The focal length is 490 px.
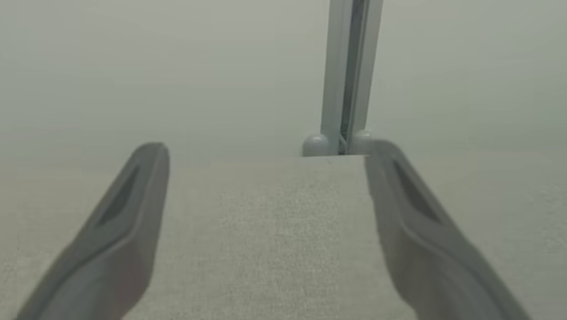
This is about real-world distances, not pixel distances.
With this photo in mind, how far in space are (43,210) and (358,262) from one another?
23.3 cm

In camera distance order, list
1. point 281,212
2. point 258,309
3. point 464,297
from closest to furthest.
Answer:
point 464,297 < point 258,309 < point 281,212

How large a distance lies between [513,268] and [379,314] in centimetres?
9.8

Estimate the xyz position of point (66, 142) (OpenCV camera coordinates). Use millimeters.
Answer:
(-316, -26, 717)

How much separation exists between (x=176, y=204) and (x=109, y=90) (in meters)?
0.367

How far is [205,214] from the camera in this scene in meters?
0.364

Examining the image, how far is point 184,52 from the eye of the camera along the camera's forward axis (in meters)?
0.660

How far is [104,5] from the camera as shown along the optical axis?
2.032 feet

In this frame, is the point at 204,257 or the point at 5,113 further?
the point at 5,113

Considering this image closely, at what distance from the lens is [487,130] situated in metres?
0.772

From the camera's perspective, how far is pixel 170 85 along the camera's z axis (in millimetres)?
684

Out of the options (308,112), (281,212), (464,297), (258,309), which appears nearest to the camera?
(464,297)

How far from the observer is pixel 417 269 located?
0.081m

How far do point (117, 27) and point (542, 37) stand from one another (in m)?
0.591

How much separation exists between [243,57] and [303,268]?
16.46 inches

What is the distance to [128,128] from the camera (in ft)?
2.339

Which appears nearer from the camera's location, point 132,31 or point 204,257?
point 204,257

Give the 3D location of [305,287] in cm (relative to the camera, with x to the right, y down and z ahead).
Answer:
(1.3, 7.4, 29.7)

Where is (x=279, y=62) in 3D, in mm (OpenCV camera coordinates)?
(-5, -137, 678)

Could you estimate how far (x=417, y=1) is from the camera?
66.0cm

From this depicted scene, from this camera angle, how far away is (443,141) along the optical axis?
2.555 ft

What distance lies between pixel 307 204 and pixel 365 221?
0.046 metres

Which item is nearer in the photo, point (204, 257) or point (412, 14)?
point (204, 257)
